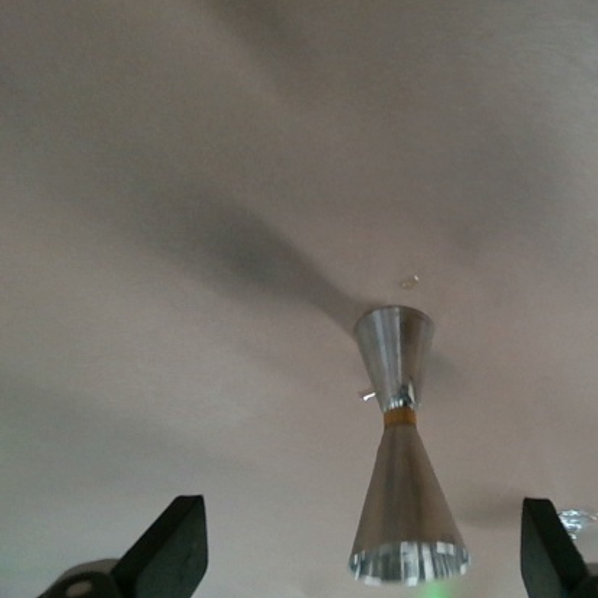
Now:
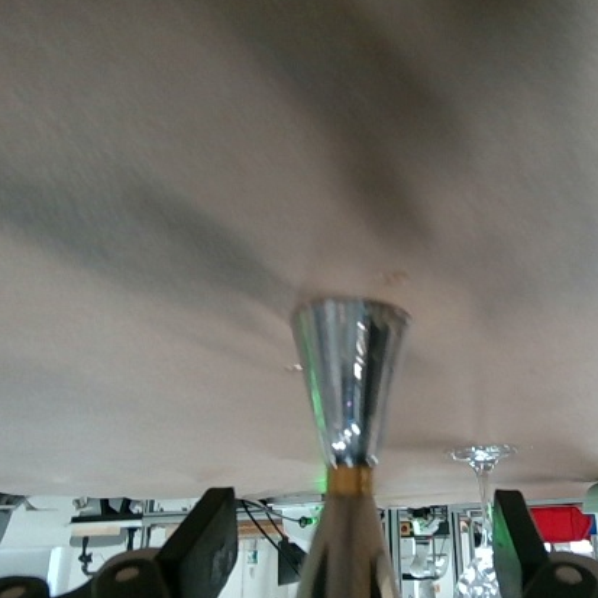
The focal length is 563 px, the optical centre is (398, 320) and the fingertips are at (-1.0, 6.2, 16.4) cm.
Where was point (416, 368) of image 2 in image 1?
[458, 387]
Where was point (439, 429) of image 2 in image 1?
[508, 482]
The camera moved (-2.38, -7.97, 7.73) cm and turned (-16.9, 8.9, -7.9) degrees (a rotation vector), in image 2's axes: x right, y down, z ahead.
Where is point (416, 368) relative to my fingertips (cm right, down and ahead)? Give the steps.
In image 1: (458, 387)
Lens distortion: small
With the camera's turn undone = (458, 387) rotated by (16.9, -8.9, 7.9) degrees = (372, 221)
Disparity in y = 221 - 368 = -147 px
Pixels from centre = 221 - 320 = -99 px
Depth = (focal length · move down - pixels from centre · move ahead) / disparity = (563 · (-7.97) - (-99) · 7.73) / (-147) = (-4487.11 - (-765.27)) / (-147) = -3721.84 / (-147) = 25.3 cm
Right of the camera = (x - centre x) · depth / focal length = (416 - 398) · 25.3 / 563 = 0.8 cm
Down from the camera = (y - centre y) · depth / focal length = (368 - 320) · 25.3 / 563 = 2.2 cm
Offset = (right, down, depth) - fingertips = (0.8, 2.2, 25.3) - (-1.0, 6.2, 16.4) = (1.8, -4.0, 8.9) cm
Between the fingers? no
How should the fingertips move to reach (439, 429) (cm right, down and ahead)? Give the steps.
In image 1: (508, 482)
Lens distortion: small
With the camera's turn undone = (508, 482) rotated by (16.9, -8.9, 7.9) degrees = (405, 318)
Disparity in y = 318 - 429 = -111 px
Pixels from centre = 318 - 320 = -2 px
Depth = (focal length · move down - pixels from centre · move ahead) / disparity = (563 · (-7.97) - (-2) · 7.73) / (-111) = (-4487.11 - (-15.46)) / (-111) = -4471.65 / (-111) = 40.3 cm
Right of the camera = (x - centre x) · depth / focal length = (439 - 398) · 40.3 / 563 = 2.9 cm
Down from the camera = (y - centre y) · depth / focal length = (429 - 320) · 40.3 / 563 = 7.8 cm
Offset = (right, down, depth) - fingertips = (2.9, 7.8, 40.3) - (-1.0, 6.2, 16.4) = (3.9, 1.6, 23.9) cm
Between the fingers? no
